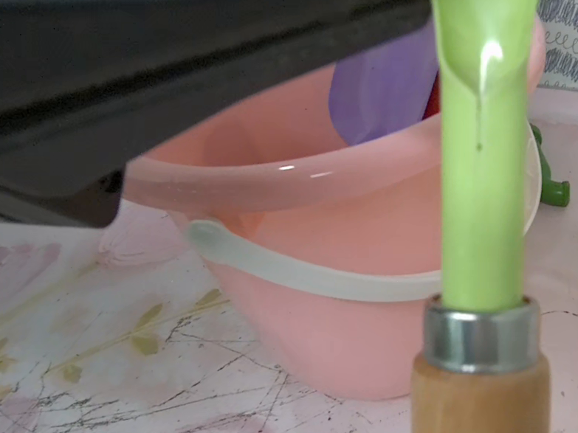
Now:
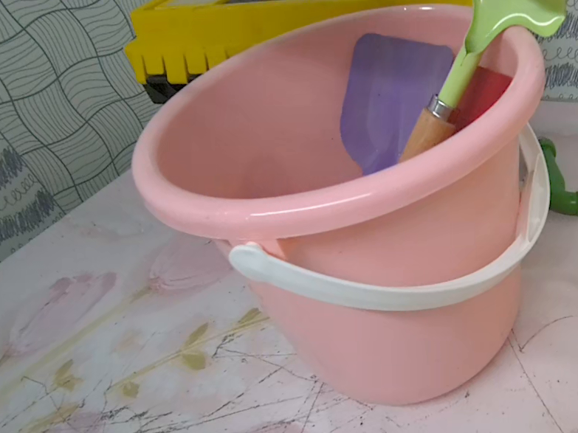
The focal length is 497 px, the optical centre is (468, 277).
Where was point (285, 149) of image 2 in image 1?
[253, 117]
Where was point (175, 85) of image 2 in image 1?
hidden
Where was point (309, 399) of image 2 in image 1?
[272, 390]
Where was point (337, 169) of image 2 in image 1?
[315, 140]
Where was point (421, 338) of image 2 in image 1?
[399, 330]
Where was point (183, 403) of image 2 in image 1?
[131, 390]
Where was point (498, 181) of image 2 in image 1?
hidden
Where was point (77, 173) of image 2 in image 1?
hidden
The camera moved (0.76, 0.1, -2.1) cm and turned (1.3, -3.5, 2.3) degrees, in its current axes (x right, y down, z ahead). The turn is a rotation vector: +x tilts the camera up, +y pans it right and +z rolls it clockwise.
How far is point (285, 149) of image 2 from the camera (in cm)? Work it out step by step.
Match in image 1: (253, 117)
Lens distortion: small, but non-square pixels can throw off triangulation
Depth: about 35.4 cm
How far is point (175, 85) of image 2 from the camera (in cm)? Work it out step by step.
Match in image 1: hidden, so can't triangulate
Depth: about 47.8 cm
